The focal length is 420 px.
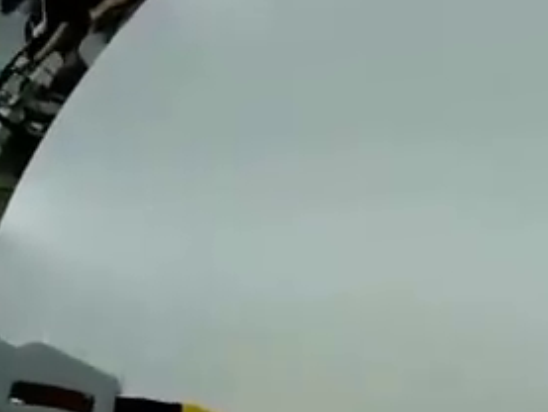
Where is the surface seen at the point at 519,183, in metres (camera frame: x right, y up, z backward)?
(0.099, 0.015, -0.153)

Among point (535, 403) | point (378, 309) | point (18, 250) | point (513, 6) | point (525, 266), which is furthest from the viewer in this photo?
point (18, 250)

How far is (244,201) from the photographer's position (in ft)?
0.790

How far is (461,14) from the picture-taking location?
23.6 centimetres

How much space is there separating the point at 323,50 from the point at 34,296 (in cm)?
35.0

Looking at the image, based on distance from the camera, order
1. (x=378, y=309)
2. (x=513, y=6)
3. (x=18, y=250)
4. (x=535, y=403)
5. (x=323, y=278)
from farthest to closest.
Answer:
(x=18, y=250), (x=513, y=6), (x=323, y=278), (x=378, y=309), (x=535, y=403)

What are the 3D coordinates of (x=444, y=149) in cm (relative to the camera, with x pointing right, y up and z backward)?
(7.6, 2.9, -18.3)

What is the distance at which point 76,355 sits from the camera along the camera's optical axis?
27.6 cm

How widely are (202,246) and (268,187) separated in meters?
0.050

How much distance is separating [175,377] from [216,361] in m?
0.031

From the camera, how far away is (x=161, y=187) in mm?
308

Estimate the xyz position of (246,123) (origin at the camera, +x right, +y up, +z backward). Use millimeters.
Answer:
(-20, 57, -285)

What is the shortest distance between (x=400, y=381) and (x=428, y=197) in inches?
3.17

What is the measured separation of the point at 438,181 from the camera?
175 millimetres

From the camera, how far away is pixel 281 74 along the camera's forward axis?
11.72 inches

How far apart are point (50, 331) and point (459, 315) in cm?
33.0

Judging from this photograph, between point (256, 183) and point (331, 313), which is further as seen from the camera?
point (256, 183)

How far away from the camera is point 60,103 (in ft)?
6.409

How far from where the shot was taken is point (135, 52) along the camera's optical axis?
596 mm

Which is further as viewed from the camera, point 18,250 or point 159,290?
point 18,250

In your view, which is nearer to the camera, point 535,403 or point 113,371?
point 535,403

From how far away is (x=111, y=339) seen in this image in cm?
25.5

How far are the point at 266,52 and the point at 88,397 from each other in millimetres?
290
